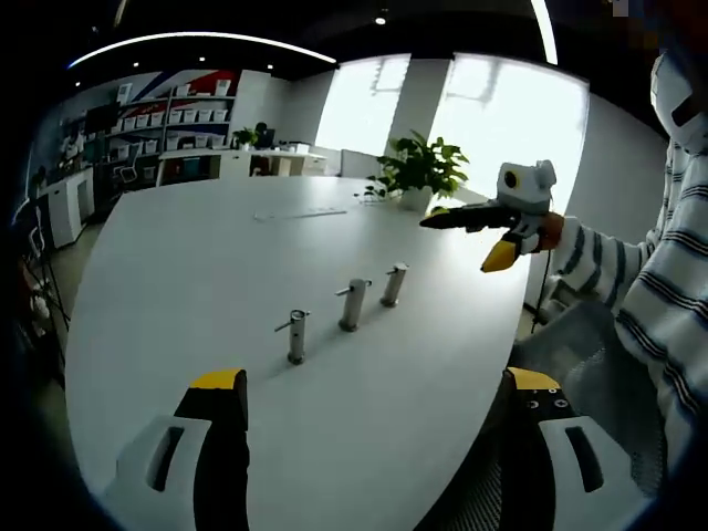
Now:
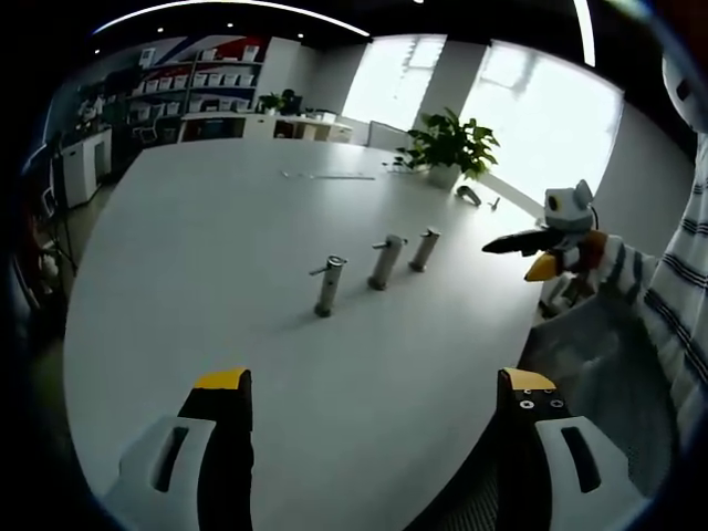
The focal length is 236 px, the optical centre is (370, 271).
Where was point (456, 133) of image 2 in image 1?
[424, 154]
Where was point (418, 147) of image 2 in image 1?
[388, 174]
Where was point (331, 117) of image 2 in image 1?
[304, 148]
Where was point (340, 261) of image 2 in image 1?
[302, 315]
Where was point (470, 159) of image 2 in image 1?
[441, 179]
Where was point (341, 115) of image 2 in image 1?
[314, 145]
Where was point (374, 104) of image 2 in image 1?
[345, 131]
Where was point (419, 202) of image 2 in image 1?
[392, 231]
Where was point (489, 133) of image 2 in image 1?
[457, 150]
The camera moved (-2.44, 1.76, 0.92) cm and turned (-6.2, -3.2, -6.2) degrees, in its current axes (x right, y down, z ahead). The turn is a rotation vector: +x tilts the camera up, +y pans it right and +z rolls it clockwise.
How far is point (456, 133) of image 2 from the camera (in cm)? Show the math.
Same point in image 1: (424, 154)
Lens distortion: too large to triangulate
Depth ≈ 83.5 cm
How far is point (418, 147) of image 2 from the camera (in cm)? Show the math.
Same point in image 1: (388, 174)
Lens distortion: too large to triangulate
Depth ≈ 90.5 cm
